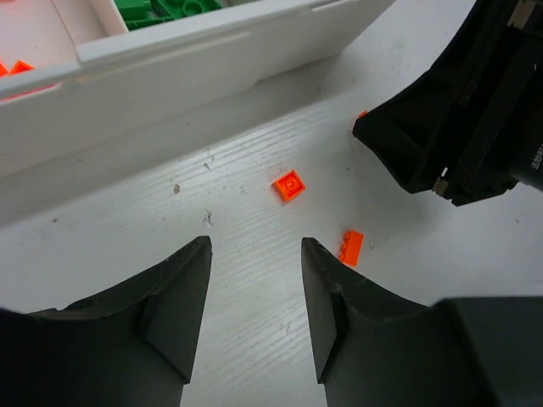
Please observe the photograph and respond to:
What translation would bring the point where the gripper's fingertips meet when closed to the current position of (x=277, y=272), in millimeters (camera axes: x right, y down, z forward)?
(9, 27, 71)

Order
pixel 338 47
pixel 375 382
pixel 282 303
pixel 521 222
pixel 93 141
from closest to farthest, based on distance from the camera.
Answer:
pixel 375 382, pixel 93 141, pixel 282 303, pixel 338 47, pixel 521 222

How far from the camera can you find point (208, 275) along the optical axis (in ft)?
0.478

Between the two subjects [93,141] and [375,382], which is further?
[93,141]

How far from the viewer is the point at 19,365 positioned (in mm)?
40

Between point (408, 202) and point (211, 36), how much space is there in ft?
0.623

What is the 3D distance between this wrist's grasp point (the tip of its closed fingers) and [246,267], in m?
0.070

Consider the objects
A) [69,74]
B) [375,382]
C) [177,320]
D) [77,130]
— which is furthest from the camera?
[77,130]

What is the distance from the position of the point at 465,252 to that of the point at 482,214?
0.038 metres

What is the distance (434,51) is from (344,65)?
9.5 cm

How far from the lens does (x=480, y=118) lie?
6.30 inches

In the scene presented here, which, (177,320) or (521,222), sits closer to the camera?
(177,320)

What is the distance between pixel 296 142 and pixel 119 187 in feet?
0.399

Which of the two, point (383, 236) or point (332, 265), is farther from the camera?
point (383, 236)

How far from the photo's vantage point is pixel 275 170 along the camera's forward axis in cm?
23.0

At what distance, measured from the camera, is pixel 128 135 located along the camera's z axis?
20.6cm

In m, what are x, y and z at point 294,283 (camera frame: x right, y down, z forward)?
(0.014, 0.051, 0.223)

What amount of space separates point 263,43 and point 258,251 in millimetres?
123

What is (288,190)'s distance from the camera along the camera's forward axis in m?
0.224

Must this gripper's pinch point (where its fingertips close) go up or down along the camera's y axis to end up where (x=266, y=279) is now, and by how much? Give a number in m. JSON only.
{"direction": "down", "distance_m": 0.030}

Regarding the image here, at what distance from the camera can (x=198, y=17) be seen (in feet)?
0.423

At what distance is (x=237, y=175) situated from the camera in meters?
0.222

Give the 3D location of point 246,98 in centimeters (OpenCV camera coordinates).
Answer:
(-1.9, -7.7, 23.2)

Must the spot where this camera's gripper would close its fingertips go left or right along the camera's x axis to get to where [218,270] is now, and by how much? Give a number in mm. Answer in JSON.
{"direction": "left", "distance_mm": 29}

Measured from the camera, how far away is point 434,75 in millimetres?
168

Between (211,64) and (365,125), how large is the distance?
0.113 meters

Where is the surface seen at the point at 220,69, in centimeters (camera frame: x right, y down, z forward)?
(-2.9, -7.4, 17.8)
